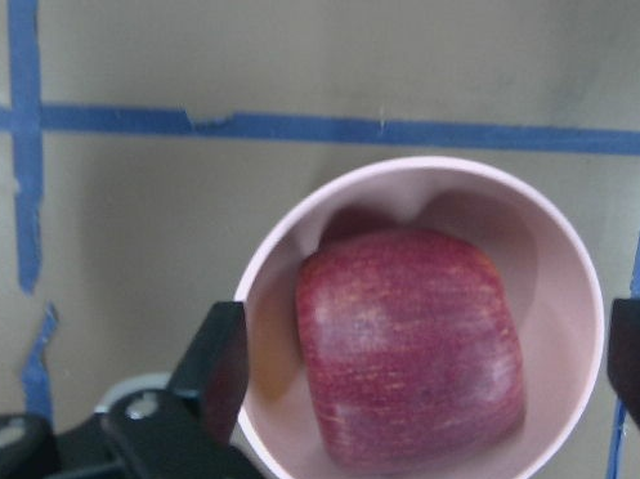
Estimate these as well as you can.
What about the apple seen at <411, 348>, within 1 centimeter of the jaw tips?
No.
